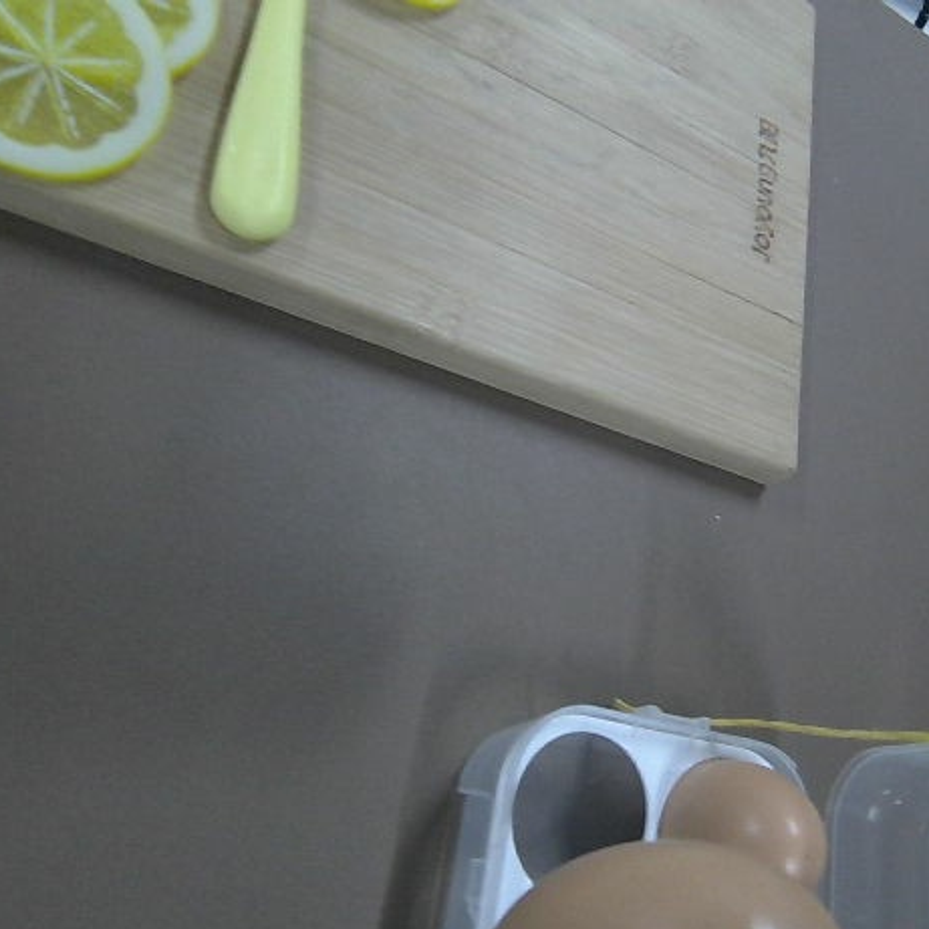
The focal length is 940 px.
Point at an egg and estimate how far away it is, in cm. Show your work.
Position in the image: (666, 901)
Endpoints: (516, 903), (819, 903)
Size in pixels = 819 - 516 = 303 px
Real size ≈ 5.0 cm
Depth = focal length × real size / size in pixels = 940 × 5.0 / 303 = 15.5 cm
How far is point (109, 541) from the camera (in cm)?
23.5
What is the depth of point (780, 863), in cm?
24.2
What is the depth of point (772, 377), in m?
0.351
